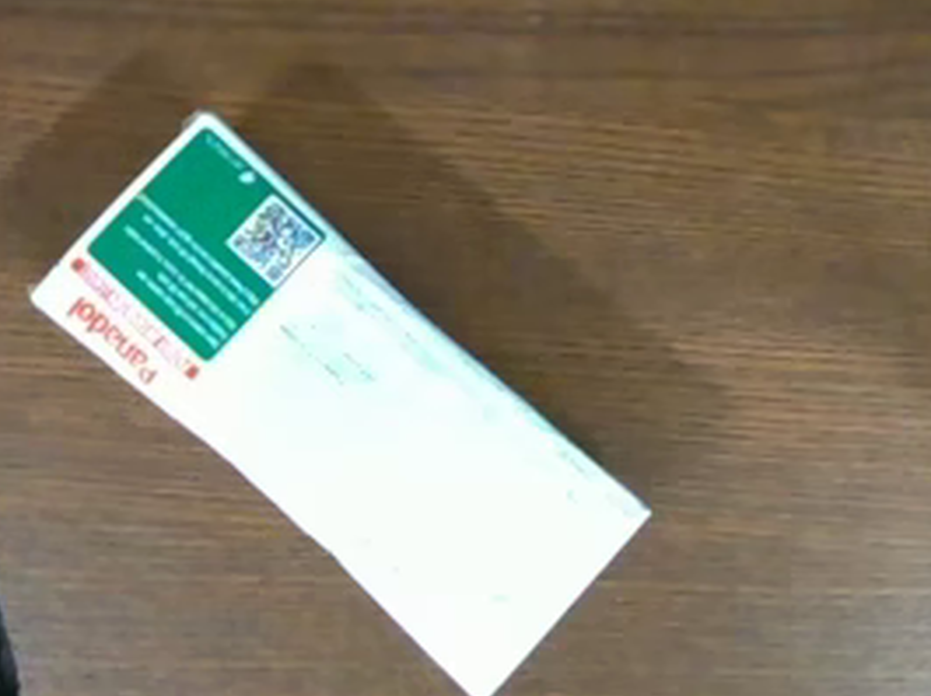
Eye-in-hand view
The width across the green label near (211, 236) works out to 3.3cm.
